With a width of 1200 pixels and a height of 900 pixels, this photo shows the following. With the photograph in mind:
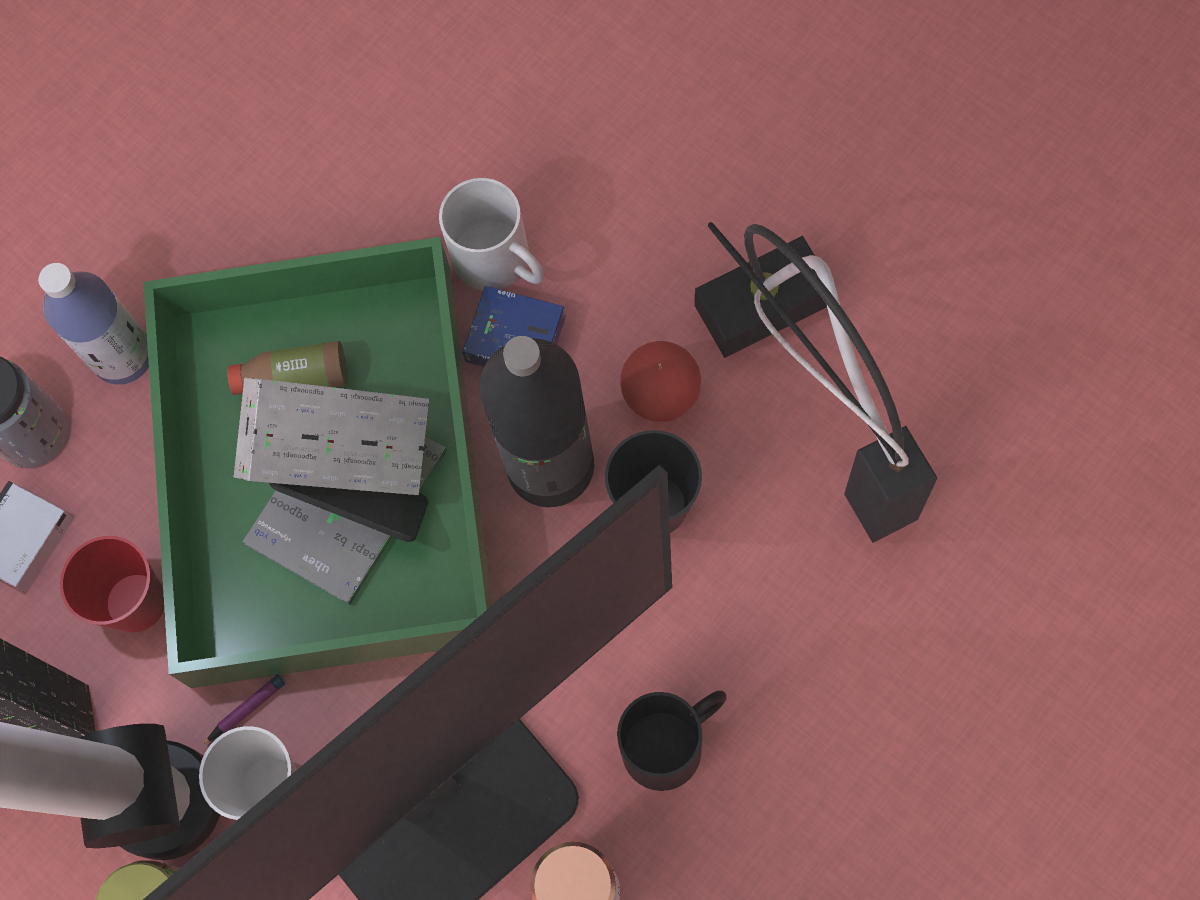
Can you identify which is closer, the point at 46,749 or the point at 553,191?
the point at 46,749

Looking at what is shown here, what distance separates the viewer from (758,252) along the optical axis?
1777 millimetres

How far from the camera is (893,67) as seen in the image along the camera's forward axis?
1.835 metres

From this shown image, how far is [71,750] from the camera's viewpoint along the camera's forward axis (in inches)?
54.10

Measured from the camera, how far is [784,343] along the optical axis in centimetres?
154.4

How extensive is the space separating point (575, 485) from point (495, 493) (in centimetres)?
9.2

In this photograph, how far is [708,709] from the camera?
63.08 inches

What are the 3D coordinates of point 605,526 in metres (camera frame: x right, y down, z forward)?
(0.004, 0.054, 1.206)

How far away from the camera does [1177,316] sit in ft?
5.684

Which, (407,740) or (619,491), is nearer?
(407,740)

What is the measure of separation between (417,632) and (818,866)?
428 millimetres

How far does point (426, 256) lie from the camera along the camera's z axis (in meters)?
1.735

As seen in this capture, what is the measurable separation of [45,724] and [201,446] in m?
0.328

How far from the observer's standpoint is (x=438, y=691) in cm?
123.1

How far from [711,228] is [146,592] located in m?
0.625

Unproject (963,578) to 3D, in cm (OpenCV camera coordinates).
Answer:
(35.1, 12.4, 166.1)

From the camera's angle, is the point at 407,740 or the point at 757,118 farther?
the point at 757,118
